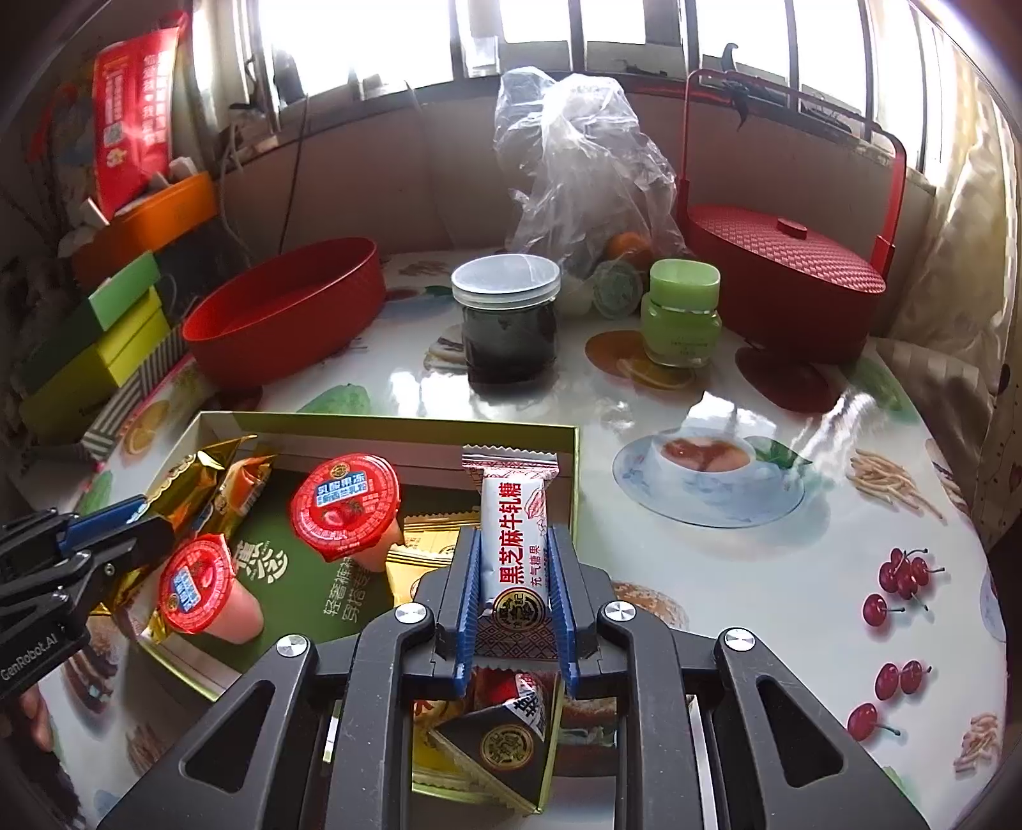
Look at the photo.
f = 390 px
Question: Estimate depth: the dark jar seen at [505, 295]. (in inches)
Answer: 8.5

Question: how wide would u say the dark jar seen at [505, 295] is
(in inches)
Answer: 2.3

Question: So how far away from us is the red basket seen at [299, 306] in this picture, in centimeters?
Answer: 25.4

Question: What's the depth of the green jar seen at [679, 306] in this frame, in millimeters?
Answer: 220

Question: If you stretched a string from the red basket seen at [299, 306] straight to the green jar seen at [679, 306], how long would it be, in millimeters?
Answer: 266

